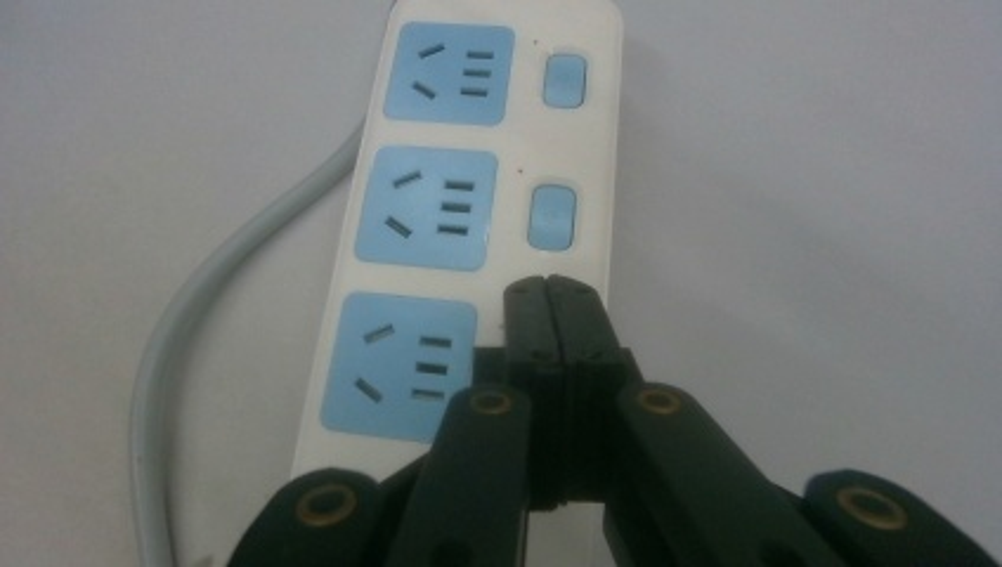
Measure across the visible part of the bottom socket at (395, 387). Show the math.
True span ≈ 3.4 cm
Edge pixels: (389, 438), (408, 295)
Span in the image = sqrt((408 - 389)^2 + (438 - 295)^2) = 144 px
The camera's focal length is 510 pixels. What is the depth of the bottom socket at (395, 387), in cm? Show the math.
Distance = focal length * true span / span in the image = 510 * 3.4 / 144 = 12.0 cm
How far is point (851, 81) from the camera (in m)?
0.171
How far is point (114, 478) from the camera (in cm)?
14.7
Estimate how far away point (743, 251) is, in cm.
15.6
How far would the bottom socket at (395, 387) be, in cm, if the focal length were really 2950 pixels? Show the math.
Distance = focal length * true span / span in the image = 2950 * 3.4 / 144 = 69.7 cm
